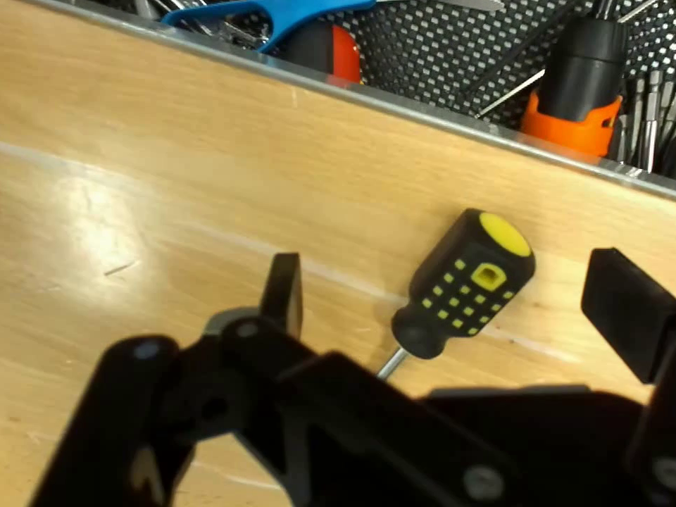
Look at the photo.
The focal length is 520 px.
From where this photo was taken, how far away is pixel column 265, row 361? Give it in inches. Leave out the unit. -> 3.8
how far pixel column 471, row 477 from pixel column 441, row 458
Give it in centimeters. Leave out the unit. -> 0.5
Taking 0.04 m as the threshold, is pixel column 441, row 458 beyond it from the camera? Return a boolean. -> true
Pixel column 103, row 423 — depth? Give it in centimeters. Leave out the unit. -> 8.4
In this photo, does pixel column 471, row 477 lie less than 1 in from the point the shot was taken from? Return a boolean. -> false
